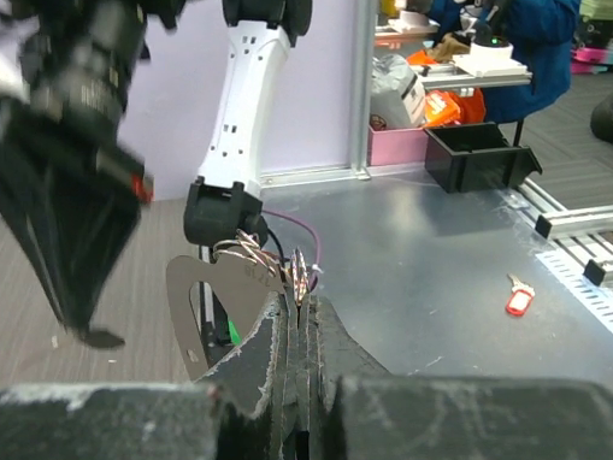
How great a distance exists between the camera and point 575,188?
8.151 ft

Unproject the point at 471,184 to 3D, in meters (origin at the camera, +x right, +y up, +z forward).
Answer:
(0.284, 0.077, 0.812)

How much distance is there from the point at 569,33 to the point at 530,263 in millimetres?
898

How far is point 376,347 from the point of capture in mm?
531

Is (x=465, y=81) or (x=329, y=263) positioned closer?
(x=329, y=263)

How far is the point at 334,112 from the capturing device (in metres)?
0.843

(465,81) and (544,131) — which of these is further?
(544,131)

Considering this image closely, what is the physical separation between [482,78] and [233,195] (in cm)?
102.4

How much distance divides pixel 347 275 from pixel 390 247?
0.093 m

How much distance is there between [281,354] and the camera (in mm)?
91

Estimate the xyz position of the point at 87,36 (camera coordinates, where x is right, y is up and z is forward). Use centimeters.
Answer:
(-12.8, 11.3, 27.8)

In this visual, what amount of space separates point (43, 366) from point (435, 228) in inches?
21.90

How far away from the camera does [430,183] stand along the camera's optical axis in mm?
850

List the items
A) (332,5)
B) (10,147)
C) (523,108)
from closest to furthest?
(10,147), (332,5), (523,108)

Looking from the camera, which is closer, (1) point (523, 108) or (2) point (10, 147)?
(2) point (10, 147)

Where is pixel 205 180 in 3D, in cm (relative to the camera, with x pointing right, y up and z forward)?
(-11.1, 5.4, 52.1)

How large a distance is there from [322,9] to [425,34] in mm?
1154

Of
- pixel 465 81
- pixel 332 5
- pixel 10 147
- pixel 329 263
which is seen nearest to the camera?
pixel 10 147

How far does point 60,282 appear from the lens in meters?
0.265

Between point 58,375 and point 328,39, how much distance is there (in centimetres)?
61.5

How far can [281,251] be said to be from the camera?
0.670m

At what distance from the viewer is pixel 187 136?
79.2cm

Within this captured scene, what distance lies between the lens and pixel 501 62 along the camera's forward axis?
4.302 feet
